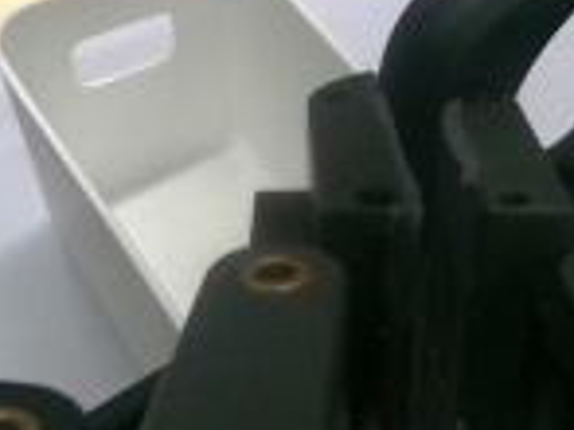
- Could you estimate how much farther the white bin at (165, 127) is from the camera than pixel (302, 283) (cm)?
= 26.7
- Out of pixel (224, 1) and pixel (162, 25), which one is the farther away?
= pixel (162, 25)
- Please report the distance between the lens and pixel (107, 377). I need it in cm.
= 30.1
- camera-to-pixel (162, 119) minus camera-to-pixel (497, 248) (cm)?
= 25.7
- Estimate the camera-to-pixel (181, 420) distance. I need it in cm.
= 6.2
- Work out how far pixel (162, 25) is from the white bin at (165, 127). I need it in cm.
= 8.5
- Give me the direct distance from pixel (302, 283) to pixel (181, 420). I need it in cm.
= 2.0
